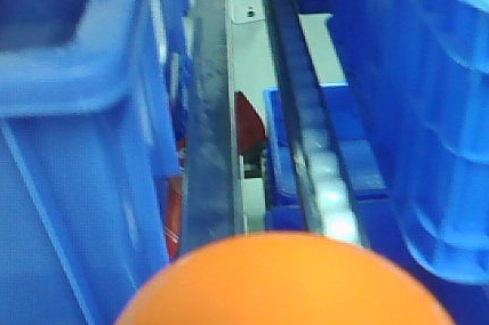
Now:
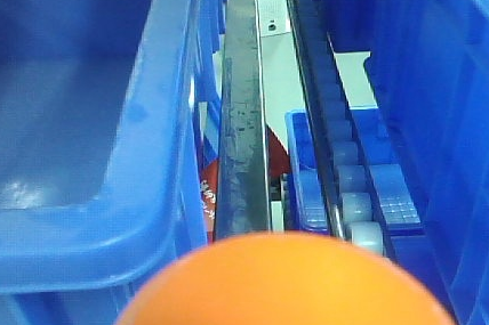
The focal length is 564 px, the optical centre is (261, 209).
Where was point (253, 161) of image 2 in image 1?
[220, 101]
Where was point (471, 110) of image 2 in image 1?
[403, 32]
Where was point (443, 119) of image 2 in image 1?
[385, 49]
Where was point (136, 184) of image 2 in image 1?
[101, 38]
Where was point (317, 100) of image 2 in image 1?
[282, 56]
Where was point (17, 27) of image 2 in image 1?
out of view
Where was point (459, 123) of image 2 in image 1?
[395, 48]
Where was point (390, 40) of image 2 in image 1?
out of view
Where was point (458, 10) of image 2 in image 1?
out of view
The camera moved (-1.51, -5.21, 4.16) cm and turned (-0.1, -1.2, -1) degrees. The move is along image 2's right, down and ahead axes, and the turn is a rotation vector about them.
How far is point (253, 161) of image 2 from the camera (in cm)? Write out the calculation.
Match in image 1: (220, 101)
Lens distortion: small
With the camera's turn undone = (220, 101) rotated by (0.1, 1.2, 1) degrees = (234, 100)
Parallax in y = 100 - 161 = -61 px
Pixels from centre = 100 - 209 = -109 px
Depth = (focal length * move down - pixels from centre * move ahead) / parallax = (564 * (-5.21) - (-109) * 4.16) / (-61) = (-2938.44 - (-453.44)) / (-61) = -2485 / (-61) = 40.7 cm
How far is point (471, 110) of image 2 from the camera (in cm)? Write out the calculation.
Match in image 1: (403, 32)
Lens distortion: small
With the camera's turn undone = (403, 32) rotated by (0.1, 1.2, 1) degrees = (419, 33)
Parallax in y = 33 - 110 = -77 px
Pixels from centre = 33 - 209 = -176 px
Depth = (focal length * move down - pixels from centre * move ahead) / parallax = (564 * (-5.21) - (-176) * 4.16) / (-77) = (-2938.44 - (-732.16)) / (-77) = -2206.28 / (-77) = 28.7 cm
